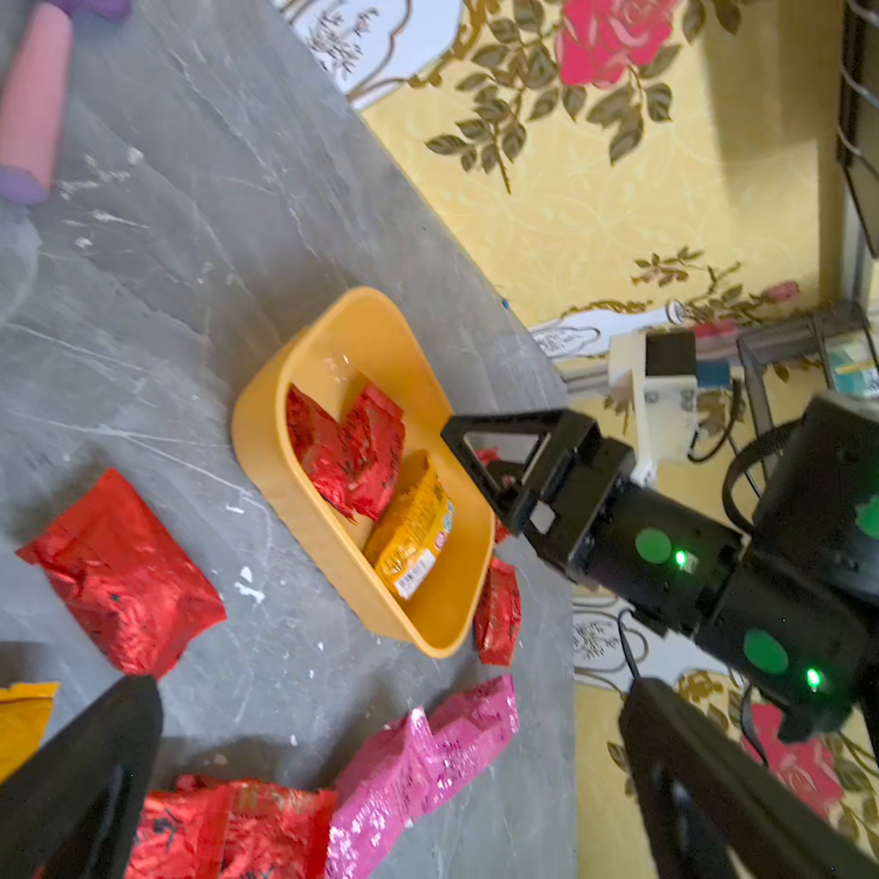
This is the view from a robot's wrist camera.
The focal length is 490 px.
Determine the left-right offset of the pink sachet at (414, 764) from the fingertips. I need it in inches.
0.9 inches to the right
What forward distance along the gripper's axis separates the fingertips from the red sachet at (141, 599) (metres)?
0.110 metres
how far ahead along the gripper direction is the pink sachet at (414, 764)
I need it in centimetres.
14.8 centimetres
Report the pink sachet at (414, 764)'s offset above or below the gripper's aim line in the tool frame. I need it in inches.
10.7 inches down
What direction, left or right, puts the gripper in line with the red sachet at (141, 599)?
Left
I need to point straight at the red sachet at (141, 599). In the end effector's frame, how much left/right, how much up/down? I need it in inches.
4.4 inches to the left, 3.3 inches down
